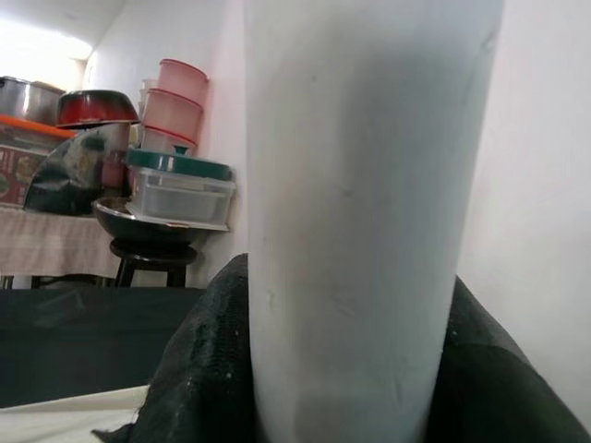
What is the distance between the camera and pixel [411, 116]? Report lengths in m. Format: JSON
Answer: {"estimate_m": 0.058}
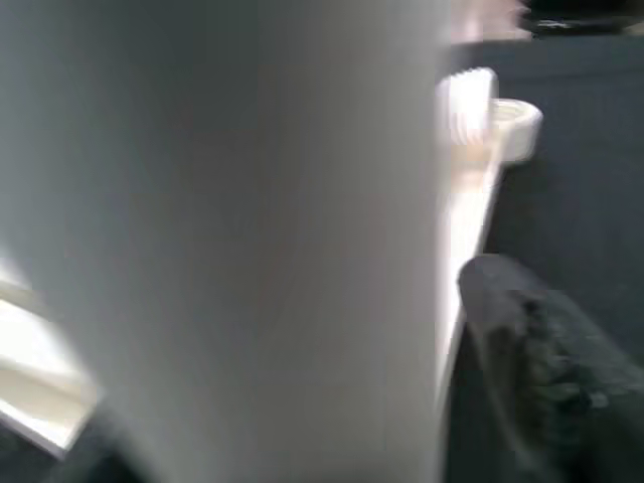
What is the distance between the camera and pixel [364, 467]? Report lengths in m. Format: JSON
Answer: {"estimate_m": 0.068}
